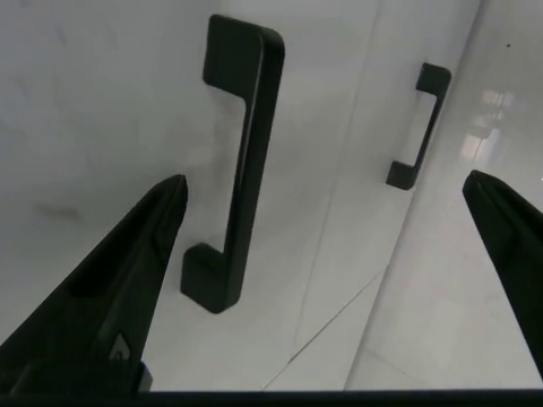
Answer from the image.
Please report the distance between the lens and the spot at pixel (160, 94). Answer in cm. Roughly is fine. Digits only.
14

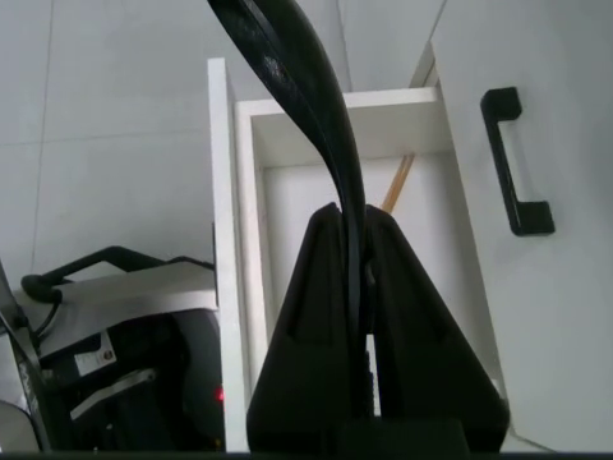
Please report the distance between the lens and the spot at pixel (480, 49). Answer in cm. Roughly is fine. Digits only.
32

